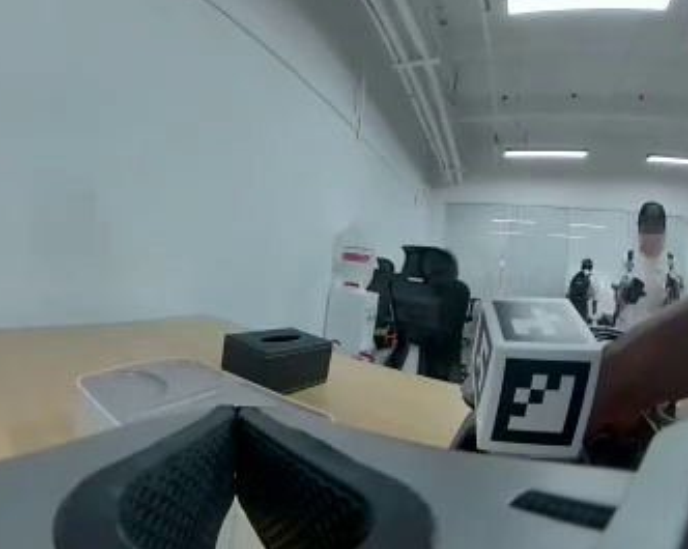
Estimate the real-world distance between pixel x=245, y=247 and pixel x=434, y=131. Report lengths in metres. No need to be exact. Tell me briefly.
approx 3.0 m
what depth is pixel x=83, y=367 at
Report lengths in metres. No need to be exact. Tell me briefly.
0.5 m from the camera.
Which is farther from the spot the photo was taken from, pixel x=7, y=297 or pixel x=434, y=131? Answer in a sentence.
I think pixel x=434, y=131.
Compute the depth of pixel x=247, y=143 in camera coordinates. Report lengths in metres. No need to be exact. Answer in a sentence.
I'd estimate 1.3 m.
